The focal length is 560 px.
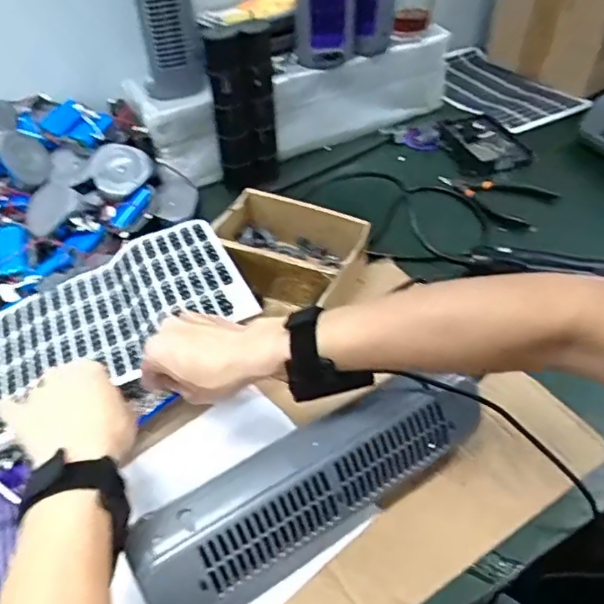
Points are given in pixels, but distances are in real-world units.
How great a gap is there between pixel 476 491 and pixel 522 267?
28.8 cm

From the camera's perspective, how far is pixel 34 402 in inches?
16.05

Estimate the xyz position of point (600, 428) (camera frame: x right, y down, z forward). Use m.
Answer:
(0.276, 0.117, 0.525)

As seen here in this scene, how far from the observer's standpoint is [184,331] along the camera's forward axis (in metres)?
0.44

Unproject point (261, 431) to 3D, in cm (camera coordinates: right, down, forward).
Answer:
(-3.7, 12.0, 51.9)

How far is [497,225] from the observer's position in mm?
745

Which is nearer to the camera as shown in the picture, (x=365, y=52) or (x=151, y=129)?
(x=151, y=129)

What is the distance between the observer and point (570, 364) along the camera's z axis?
0.35 m

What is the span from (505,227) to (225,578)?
557 mm

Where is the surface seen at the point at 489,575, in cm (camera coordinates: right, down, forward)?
(14.6, 21.2, 44.0)

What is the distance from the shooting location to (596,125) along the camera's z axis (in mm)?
842

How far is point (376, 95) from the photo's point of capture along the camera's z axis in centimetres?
93.2

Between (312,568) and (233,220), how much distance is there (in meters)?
0.41

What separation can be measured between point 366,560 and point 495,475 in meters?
0.14

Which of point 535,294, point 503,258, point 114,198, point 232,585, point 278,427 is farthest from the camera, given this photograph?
point 114,198

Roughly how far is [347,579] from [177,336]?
0.752 feet

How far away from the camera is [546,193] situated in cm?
80.3

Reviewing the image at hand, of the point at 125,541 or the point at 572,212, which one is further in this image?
the point at 572,212

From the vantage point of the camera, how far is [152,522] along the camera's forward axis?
1.269 feet

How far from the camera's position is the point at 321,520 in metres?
0.43

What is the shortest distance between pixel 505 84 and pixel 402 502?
86.4 centimetres

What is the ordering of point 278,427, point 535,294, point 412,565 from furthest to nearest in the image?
point 278,427, point 412,565, point 535,294

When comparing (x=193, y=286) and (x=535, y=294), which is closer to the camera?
(x=535, y=294)
